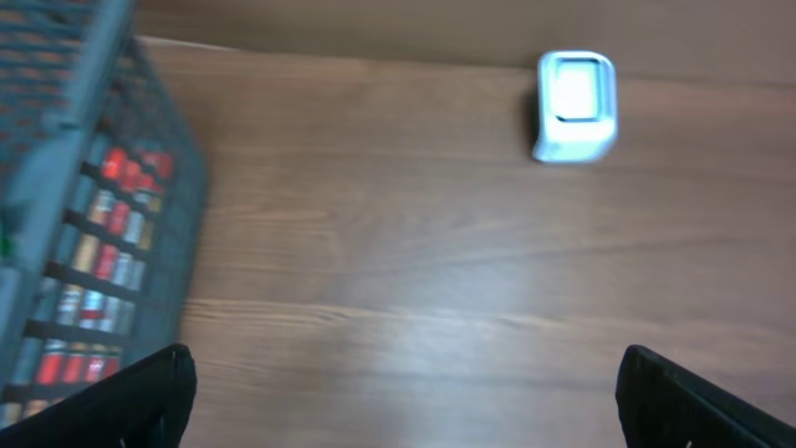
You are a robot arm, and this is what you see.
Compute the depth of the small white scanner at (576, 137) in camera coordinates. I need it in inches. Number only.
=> 20.1
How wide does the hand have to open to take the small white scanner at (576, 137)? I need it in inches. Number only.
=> 3.9
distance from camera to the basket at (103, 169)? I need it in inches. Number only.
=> 11.7
